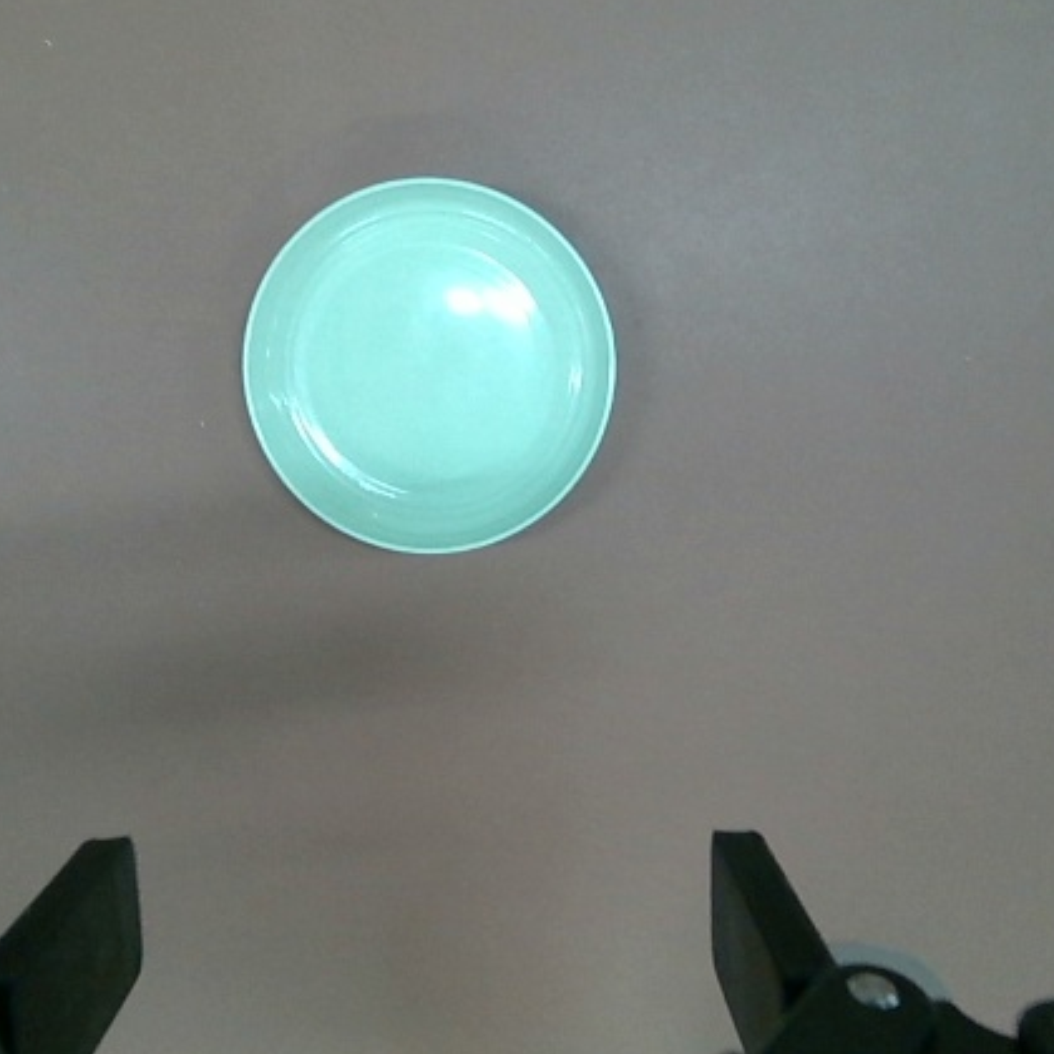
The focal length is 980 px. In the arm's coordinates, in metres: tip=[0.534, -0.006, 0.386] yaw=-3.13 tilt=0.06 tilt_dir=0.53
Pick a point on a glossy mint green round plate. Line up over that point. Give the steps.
Glossy mint green round plate: pixel (428, 355)
Where the gripper would land: (496, 508)
Gap right in the picture ≈ -0.036 m
Gap up in the picture ≈ 0.082 m
Picture right, in the arm's axes = (cos(yaw), sin(yaw)) = (cos(-3.13), sin(-3.13)) = (-1.000, -0.012)
Picture up, in the arm's axes = (-sin(yaw), cos(yaw)) = (0.012, -1.000)
Move = gap right × picture right + gap up × picture up = -0.036 × (-1.000, -0.012) + 0.082 × (0.012, -1.000) = (0.037, -0.082) m
Goal = tip + move = (0.534, -0.006) + (0.037, -0.082) = (0.571, -0.088) m
Length of the move = √(0.037² + (-0.082)²) = 0.090 m
Lined up before the move (within 0.02 m)? 0.090 ≥ 0.02, so no
